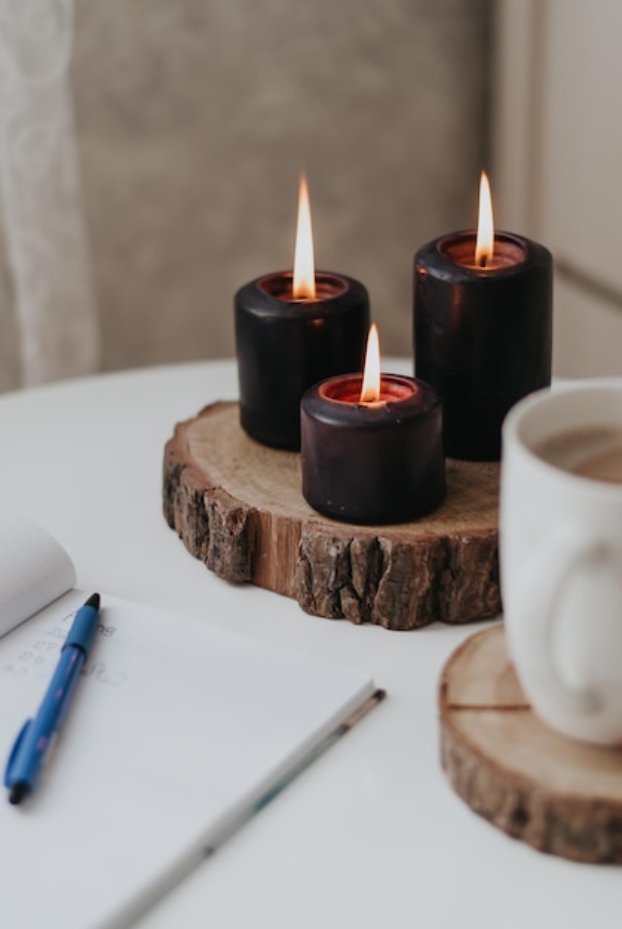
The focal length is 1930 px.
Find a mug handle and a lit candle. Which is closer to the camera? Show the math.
Mug handle: at (545, 613), depth ≈ 60.9 cm
Lit candle: at (483, 328), depth ≈ 77.4 cm
Comparison: 60.9 < 77.4
Closer: mug handle
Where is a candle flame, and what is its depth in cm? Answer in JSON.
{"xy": [303, 248], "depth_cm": 83.3}
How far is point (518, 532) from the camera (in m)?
0.616
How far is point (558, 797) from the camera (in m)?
0.608
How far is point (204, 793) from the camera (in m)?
0.641
